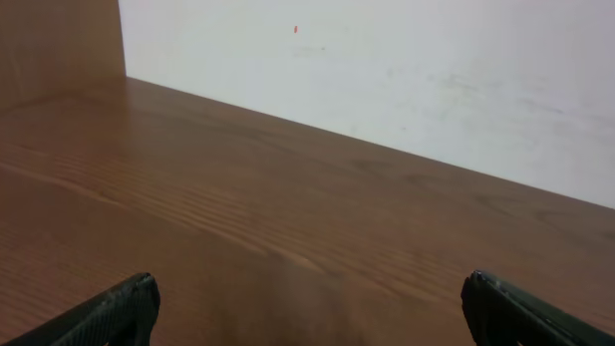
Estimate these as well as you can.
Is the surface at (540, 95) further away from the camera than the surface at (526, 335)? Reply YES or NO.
YES
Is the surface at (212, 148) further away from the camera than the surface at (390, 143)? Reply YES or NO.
NO
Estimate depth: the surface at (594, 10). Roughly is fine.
0.44m
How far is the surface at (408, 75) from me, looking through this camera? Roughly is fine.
0.54m
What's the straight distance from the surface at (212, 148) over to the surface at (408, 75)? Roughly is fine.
0.34m
